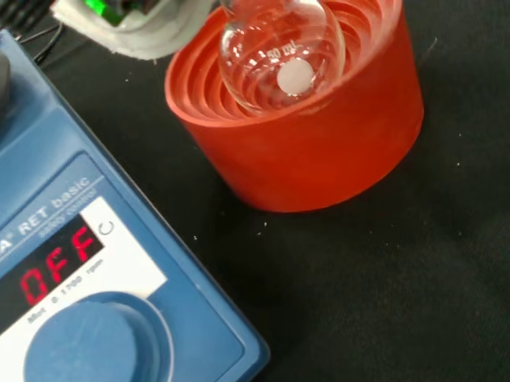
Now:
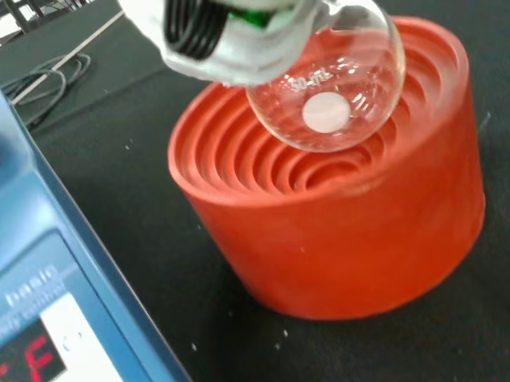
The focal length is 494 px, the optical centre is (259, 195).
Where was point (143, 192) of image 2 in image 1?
[145, 120]
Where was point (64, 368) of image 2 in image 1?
[103, 246]
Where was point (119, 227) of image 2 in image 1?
[128, 151]
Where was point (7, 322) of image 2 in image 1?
[55, 219]
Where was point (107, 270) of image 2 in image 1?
[126, 179]
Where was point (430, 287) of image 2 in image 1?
[375, 183]
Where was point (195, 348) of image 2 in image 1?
[196, 238]
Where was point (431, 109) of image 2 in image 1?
[374, 39]
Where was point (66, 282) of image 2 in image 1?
[97, 188]
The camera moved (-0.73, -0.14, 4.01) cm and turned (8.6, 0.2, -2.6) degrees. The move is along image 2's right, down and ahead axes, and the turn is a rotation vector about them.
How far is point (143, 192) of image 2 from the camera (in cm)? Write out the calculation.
Match in image 1: (145, 120)
Lens distortion: small
Without the rotation = (145, 120) rotated by (-8.6, -0.2, 2.6) degrees = (146, 190)
Parallax in x = 146 − 143 = 3 px, too small to triangulate
Depth by eye ≈ 24.2 cm
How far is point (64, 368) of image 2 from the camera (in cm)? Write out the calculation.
Match in image 1: (103, 246)
Lens distortion: small
Without the rotation = (103, 246) rotated by (-8.6, -0.2, 2.6) degrees = (93, 315)
Parallax in y = 315 − 368 = -53 px
Pixels from centre = 315 − 195 = 120 px
Depth = (focal length × move down − pixels from centre × move ahead) / parallax = (494 × (-0.14) − 120 × 4.01) / (-53) = (-69.16 − 481.2) / (-53) = -550.36 / (-53) = 10.4 cm
